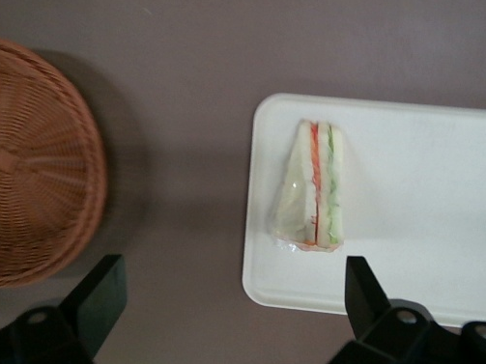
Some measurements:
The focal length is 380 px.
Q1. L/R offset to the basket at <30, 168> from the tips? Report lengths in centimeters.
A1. Left: 27.6 cm.

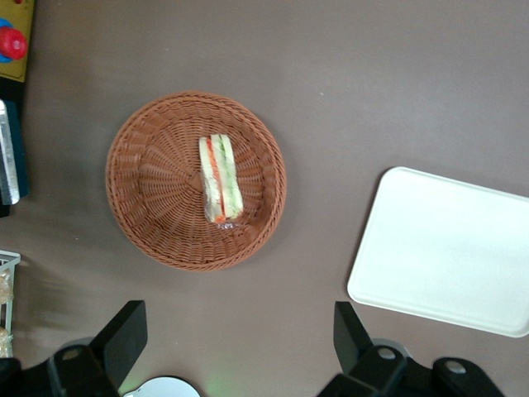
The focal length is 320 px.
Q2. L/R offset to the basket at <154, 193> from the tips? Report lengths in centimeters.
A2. Left: 18.3 cm.

